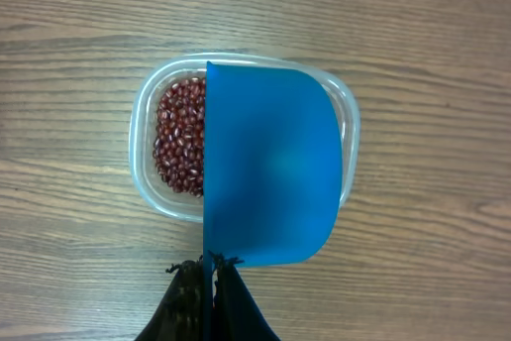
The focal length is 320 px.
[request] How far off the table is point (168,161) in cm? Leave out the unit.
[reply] 4.6
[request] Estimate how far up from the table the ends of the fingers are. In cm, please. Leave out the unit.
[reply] 20.7
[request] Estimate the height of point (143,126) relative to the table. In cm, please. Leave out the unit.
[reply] 6.8
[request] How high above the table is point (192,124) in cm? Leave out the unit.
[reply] 5.0
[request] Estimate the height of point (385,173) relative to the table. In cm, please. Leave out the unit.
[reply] 0.0
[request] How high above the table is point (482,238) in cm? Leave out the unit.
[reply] 0.0
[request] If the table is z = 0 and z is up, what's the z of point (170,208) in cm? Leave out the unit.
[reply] 7.1
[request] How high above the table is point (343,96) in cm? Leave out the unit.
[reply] 7.3
